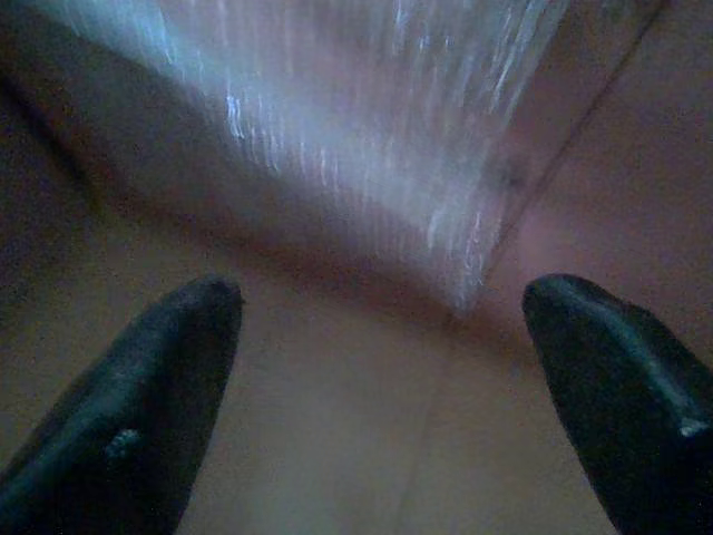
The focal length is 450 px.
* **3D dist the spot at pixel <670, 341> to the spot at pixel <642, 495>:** 0.9 inches.
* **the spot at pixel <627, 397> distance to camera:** 2.7 inches.
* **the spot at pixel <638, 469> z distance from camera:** 2.6 inches.
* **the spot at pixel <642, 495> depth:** 2.6 inches.
